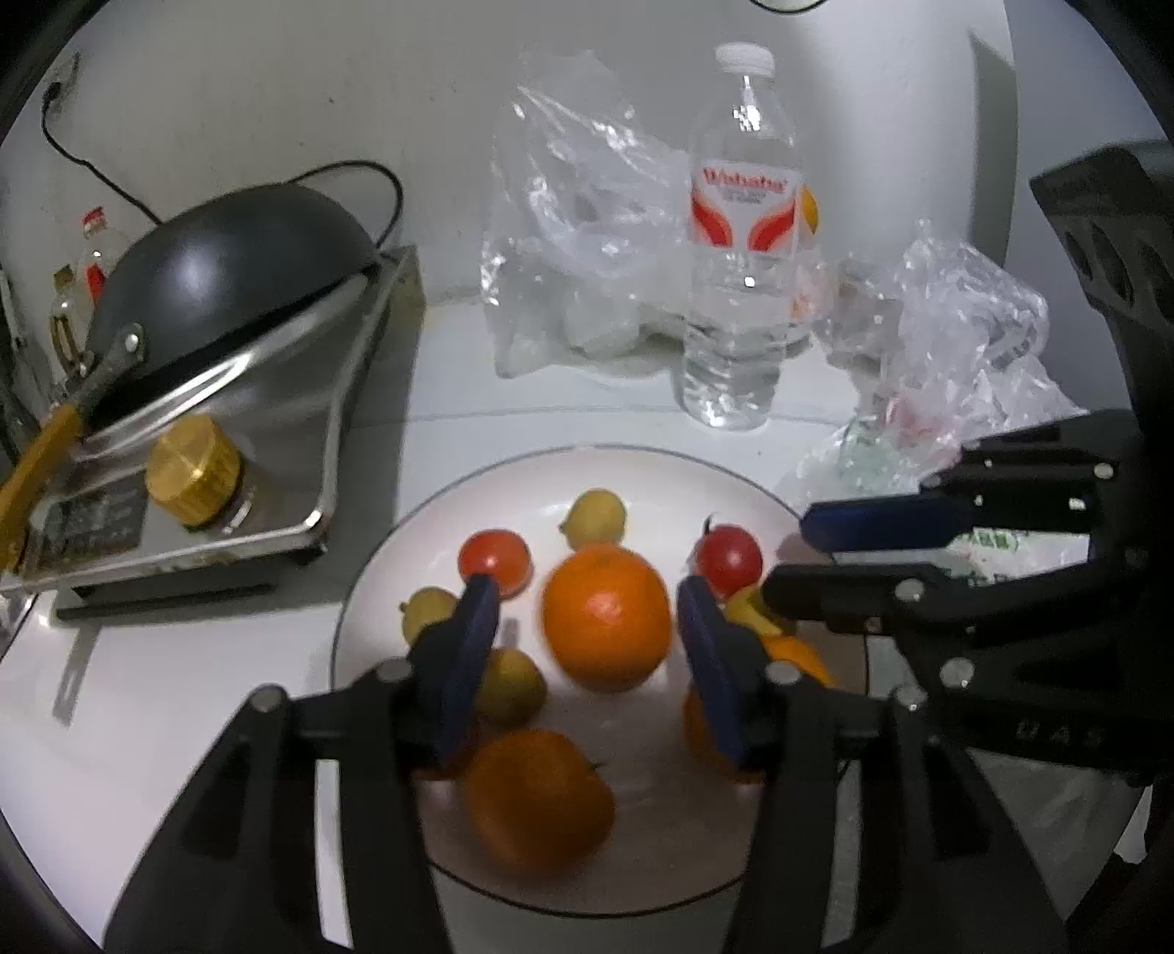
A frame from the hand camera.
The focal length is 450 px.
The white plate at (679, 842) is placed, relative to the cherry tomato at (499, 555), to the right in this shot.
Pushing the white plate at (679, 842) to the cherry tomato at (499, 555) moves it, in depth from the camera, farther
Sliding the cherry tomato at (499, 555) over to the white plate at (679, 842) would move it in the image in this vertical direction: down.
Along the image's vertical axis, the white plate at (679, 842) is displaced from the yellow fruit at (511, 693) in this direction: down.
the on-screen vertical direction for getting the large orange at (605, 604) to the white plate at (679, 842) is down
